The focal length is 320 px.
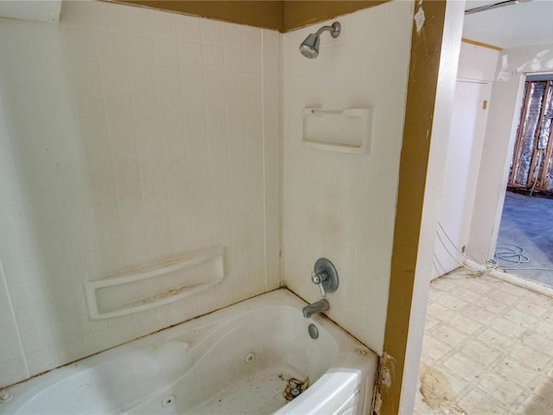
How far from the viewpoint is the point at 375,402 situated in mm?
1370

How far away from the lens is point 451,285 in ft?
9.29

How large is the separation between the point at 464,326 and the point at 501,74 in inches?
84.7

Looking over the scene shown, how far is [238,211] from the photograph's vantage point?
1582 mm

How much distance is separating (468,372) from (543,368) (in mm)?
461

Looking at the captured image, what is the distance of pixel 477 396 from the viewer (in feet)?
5.60

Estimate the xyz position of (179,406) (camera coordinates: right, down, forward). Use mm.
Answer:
(-438, 901, 1427)

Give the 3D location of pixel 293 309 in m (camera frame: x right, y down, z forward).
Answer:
(0.09, 0.53, 1.65)

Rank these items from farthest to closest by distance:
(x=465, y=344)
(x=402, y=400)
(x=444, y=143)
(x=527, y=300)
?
(x=527, y=300), (x=465, y=344), (x=402, y=400), (x=444, y=143)

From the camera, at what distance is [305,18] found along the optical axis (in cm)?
137

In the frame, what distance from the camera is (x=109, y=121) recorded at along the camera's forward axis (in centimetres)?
118

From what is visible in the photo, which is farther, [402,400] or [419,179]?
[402,400]

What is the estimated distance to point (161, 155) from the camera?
1.31 meters

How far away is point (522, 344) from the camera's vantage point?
2.09 metres

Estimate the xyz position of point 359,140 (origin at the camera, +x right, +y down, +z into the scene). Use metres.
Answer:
(0.32, -0.26, 1.21)

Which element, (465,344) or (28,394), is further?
(465,344)

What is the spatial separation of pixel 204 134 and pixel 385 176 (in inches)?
30.8

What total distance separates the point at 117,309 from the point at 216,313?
471 millimetres

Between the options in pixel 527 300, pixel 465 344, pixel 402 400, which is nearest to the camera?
pixel 402 400

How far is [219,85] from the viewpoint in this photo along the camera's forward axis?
139cm

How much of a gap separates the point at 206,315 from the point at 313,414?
732mm

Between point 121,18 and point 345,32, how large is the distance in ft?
2.69

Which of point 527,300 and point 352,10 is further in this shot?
point 527,300
